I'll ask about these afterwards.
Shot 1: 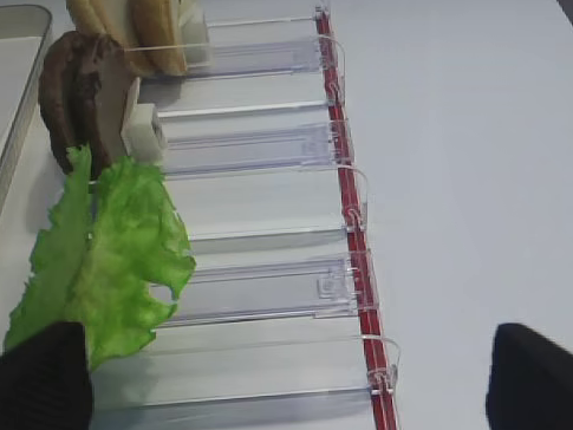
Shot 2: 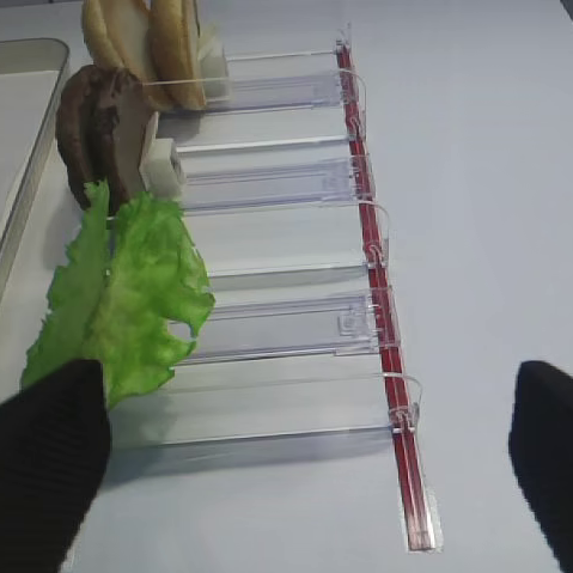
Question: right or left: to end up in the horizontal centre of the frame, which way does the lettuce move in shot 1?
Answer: right

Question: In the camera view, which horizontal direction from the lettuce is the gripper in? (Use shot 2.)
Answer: right

